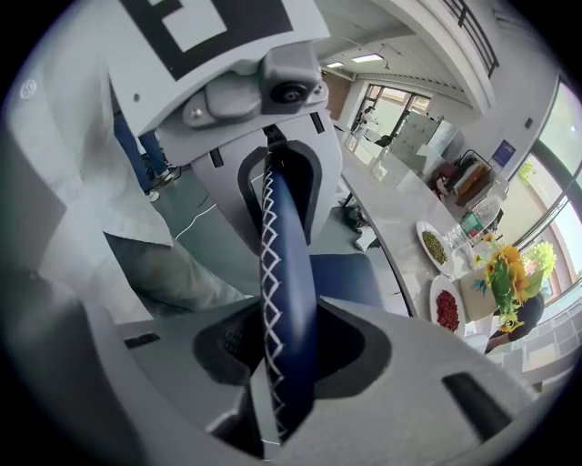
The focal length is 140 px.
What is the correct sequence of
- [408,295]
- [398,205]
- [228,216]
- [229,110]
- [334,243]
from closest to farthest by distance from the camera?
1. [229,110]
2. [228,216]
3. [408,295]
4. [398,205]
5. [334,243]

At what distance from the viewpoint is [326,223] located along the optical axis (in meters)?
1.243

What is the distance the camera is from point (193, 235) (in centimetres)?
91.3

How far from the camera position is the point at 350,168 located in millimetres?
377

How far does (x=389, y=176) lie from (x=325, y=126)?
0.506m

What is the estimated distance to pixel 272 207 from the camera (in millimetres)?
82

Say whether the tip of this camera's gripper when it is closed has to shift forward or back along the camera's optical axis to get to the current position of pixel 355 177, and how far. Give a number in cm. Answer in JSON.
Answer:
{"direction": "forward", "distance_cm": 24.1}

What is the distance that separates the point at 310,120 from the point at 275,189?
6.7 centimetres

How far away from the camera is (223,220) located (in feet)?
3.447

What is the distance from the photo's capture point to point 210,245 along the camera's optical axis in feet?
2.988

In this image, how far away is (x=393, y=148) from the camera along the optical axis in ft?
8.825

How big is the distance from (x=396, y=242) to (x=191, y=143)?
321 millimetres

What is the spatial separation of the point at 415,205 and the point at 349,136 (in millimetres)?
597

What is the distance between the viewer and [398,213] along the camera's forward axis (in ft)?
0.950

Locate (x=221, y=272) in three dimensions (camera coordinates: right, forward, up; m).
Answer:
(-0.484, 0.829, -0.297)

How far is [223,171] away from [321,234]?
3.640 feet

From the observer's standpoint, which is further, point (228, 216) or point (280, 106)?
point (228, 216)

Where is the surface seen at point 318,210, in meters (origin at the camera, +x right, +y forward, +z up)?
(0.023, 0.125, 0.016)

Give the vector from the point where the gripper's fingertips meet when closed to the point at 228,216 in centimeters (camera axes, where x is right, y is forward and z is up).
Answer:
(-4.8, 0.1, 6.3)

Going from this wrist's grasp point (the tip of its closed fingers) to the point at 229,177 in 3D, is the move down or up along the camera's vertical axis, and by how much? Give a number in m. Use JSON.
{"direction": "up", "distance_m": 0.093}

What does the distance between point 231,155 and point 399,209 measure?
0.387 meters

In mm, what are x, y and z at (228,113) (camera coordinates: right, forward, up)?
(-45, 73, 80)

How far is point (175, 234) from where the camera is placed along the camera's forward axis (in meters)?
0.865

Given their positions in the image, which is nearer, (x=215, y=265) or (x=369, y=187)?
(x=369, y=187)

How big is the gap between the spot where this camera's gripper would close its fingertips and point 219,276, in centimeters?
89.9

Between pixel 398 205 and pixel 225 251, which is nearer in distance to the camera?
pixel 398 205

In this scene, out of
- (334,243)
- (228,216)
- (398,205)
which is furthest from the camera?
(334,243)
